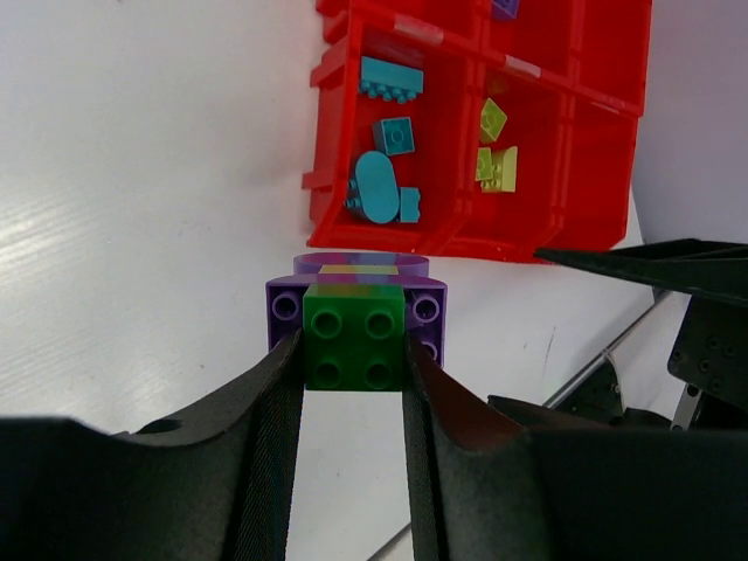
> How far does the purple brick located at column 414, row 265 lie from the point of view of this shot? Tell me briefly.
Roughly 19.3 cm.
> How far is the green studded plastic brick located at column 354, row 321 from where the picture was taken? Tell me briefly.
13.9 cm from the camera.
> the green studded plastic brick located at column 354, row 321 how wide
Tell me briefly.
Somewhere near 3.0 cm.
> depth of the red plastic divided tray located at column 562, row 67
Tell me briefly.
Close to 43.5 cm.
